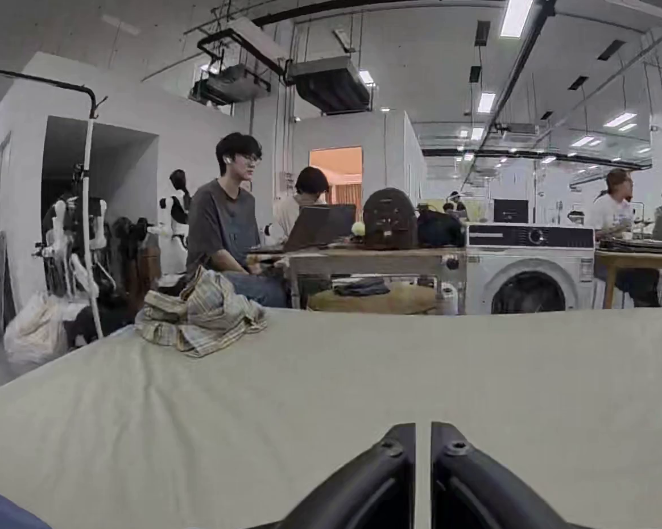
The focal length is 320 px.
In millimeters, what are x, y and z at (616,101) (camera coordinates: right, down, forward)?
(6048, -3942, 4671)

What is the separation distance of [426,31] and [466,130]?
8.808 feet

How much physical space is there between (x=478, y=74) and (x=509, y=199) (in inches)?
117.97

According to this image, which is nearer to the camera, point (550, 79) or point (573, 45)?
point (573, 45)

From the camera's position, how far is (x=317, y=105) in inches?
228.42

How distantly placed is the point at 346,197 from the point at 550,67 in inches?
225.53

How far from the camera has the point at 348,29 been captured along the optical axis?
5.457 metres

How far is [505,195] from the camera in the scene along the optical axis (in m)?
6.574

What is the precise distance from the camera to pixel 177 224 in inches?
140.58

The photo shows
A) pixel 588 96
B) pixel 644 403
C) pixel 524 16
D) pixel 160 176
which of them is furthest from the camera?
pixel 588 96

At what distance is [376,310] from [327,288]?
60.6 cm

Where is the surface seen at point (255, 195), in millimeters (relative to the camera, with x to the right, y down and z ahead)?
(-1482, -1318, 6152)

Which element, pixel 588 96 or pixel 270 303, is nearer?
pixel 270 303

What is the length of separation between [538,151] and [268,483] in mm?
8450

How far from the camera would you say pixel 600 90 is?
15.969 ft

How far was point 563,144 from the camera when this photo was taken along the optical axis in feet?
20.057

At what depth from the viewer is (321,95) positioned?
528.6 cm

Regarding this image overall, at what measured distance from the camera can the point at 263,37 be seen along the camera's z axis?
3673 mm

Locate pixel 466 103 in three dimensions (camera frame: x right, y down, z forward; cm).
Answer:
(295.2, -385.6, 653.4)

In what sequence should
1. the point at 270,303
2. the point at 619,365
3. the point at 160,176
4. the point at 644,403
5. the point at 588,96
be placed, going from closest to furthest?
the point at 644,403 → the point at 619,365 → the point at 270,303 → the point at 160,176 → the point at 588,96

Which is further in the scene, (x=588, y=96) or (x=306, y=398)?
(x=588, y=96)

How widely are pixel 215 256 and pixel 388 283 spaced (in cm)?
111.4

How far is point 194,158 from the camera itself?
5.087 meters
